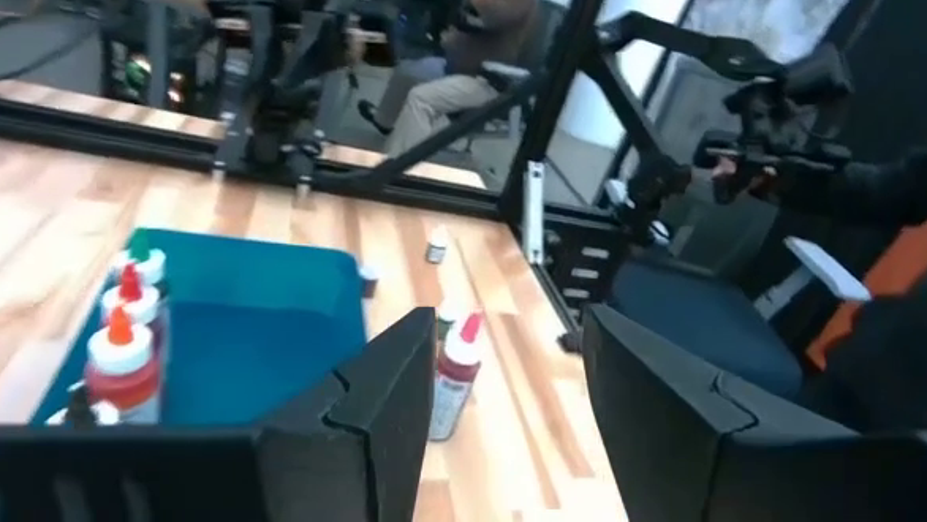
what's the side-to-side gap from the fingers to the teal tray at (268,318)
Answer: 19.7 centimetres left.
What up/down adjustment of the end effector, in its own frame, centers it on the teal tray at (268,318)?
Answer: 17.4 centimetres down.
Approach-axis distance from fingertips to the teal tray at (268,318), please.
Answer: Roughly 32.7 centimetres.
